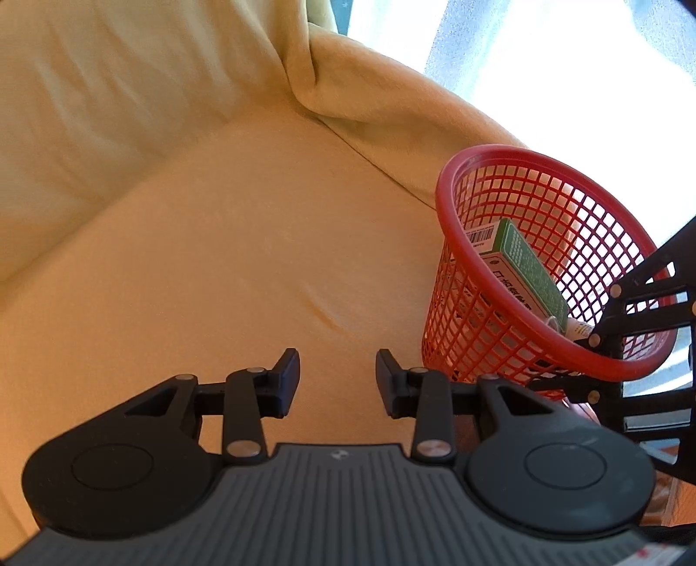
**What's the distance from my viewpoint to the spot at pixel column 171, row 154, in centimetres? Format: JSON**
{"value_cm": 40.8}

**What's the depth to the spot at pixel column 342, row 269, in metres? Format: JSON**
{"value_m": 0.380}

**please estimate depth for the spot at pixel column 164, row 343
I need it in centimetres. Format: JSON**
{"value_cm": 31.4}

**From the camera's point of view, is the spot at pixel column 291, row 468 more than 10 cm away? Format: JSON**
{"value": false}

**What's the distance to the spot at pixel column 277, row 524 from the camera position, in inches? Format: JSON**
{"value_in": 1.6}

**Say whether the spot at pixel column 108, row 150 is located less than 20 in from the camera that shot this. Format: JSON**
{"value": true}

